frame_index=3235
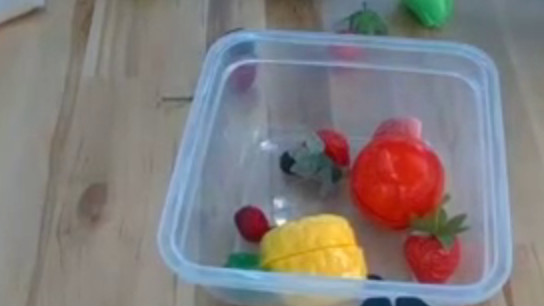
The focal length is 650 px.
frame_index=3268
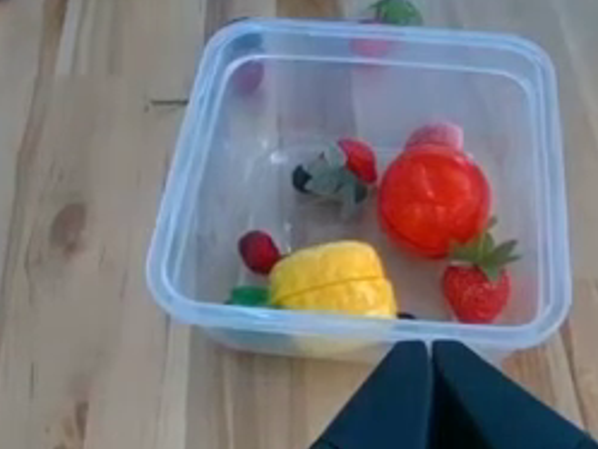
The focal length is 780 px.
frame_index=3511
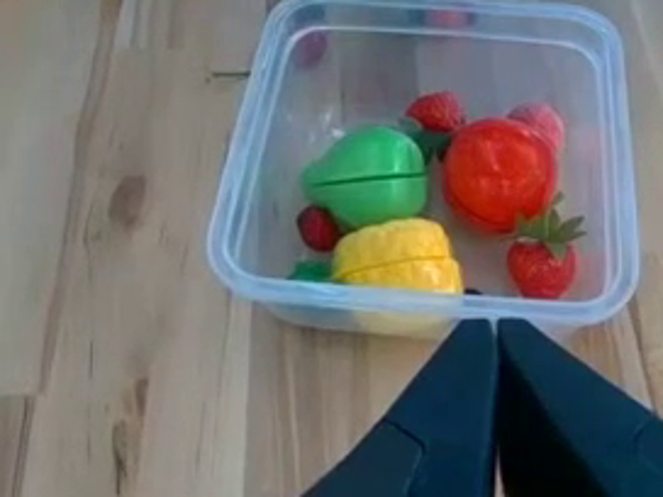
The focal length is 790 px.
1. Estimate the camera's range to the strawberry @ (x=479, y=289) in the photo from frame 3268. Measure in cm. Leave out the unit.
35.3
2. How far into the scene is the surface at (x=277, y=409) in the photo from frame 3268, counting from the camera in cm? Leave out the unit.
34.7
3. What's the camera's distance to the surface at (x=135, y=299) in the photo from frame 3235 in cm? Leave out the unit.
36.7
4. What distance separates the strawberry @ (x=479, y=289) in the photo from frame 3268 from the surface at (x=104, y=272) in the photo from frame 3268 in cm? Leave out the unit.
18.3
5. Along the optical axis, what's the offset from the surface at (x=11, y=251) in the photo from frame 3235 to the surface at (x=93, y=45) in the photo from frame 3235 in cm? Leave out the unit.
11.0
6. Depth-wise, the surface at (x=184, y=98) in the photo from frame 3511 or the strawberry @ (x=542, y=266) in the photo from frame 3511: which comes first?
strawberry @ (x=542, y=266) in the photo from frame 3511
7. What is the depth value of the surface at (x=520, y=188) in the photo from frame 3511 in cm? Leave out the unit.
35.7
